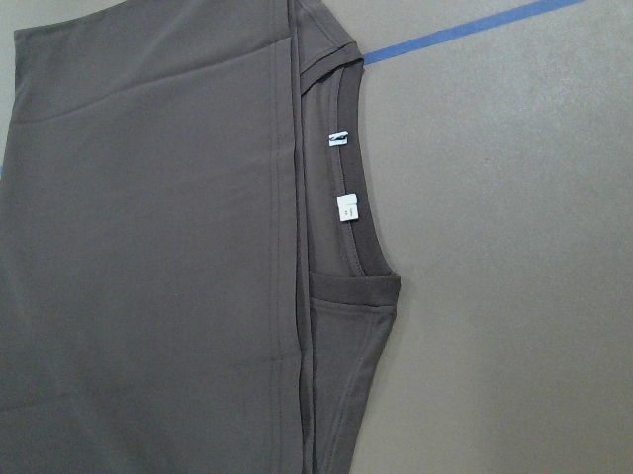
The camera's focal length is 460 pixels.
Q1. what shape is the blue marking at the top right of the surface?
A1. it's a long, thin, straight strip.

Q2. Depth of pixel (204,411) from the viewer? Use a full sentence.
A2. Relative to the camera, pixel (204,411) sits at a depth of 30.0cm.

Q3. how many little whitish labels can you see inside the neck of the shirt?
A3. there are two little labels inside the neck.

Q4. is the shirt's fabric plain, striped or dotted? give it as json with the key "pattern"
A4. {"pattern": "plain"}

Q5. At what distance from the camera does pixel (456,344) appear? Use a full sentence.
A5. In this image, the depth of pixel (456,344) is roughly 25.9cm.

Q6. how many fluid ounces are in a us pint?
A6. there are 16 fluid ounces in a us pint.

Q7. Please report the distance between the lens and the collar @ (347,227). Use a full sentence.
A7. In camera coordinates, the collar @ (347,227) has a depth of 30.3cm.

